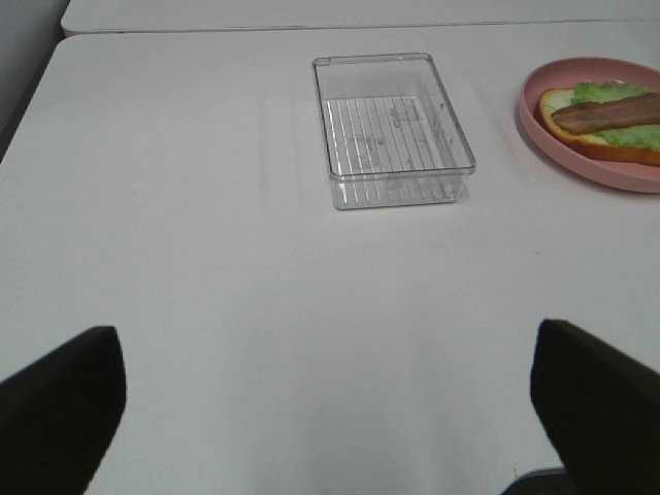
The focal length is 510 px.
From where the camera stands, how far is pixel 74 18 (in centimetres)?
69.8

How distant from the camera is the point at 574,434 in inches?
4.12

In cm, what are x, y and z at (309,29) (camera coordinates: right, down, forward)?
(-2.5, -26.6, 69.6)

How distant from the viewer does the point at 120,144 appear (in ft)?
1.762

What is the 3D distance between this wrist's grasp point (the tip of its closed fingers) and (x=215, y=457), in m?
0.261

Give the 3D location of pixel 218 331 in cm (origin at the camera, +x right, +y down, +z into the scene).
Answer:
(-8.6, 8.3, 39.8)

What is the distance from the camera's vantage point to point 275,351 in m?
0.389

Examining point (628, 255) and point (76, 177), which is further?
point (76, 177)

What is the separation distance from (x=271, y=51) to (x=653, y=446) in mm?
646

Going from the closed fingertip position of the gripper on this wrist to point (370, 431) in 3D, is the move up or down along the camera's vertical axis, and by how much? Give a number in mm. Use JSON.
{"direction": "down", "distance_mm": 110}

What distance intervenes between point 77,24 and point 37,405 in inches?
28.72

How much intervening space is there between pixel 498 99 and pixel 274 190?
11.67 inches

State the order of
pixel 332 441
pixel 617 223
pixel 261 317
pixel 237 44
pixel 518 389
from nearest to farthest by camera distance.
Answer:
pixel 332 441, pixel 518 389, pixel 261 317, pixel 617 223, pixel 237 44

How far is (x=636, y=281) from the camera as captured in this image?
43.8 cm

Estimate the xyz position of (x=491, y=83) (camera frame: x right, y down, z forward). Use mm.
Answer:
(199, -173, 625)

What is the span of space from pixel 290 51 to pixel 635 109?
0.405m

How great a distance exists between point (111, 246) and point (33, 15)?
40.4 centimetres

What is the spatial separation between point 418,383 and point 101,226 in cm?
30.9

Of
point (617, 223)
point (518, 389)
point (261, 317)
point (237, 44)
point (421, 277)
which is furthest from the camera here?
point (237, 44)

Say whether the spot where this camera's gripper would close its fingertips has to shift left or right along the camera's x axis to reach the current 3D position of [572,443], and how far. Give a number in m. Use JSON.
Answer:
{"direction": "right", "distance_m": 0.050}

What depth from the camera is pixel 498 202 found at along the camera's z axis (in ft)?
1.625

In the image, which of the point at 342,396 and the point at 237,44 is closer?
the point at 342,396

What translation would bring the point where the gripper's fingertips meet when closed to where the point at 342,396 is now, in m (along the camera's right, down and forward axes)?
(0.011, 0.092, 0.246)

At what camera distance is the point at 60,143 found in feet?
1.760

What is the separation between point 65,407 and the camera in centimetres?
9.6

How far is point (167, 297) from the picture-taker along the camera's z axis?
0.418 metres

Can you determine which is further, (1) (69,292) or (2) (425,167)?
(2) (425,167)
